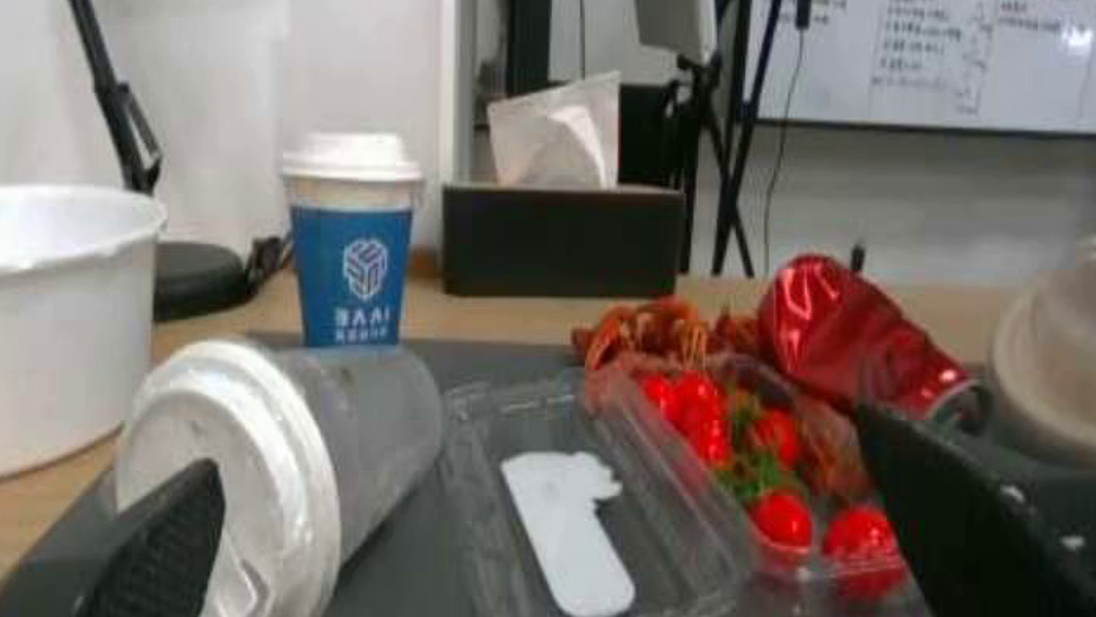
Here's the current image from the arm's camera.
the black tissue box at [510, 238] maximum length: 22.5 centimetres
the cup at [354, 188]-the black tissue box at [510, 238] closer to camera: the cup
Euclidean distance the cup at [354, 188] to the black tissue box at [510, 238]: 30.1 centimetres
